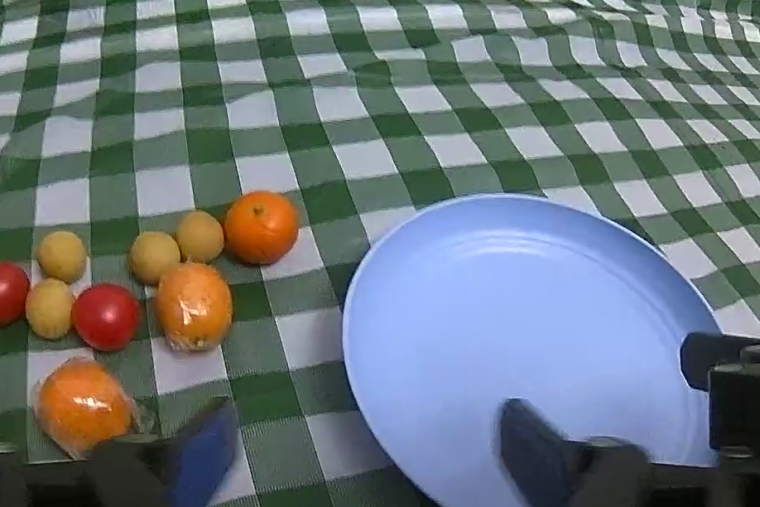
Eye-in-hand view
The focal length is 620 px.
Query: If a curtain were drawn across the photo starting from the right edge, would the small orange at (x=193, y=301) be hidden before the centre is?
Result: no
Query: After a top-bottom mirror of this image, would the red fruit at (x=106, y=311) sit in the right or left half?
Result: left
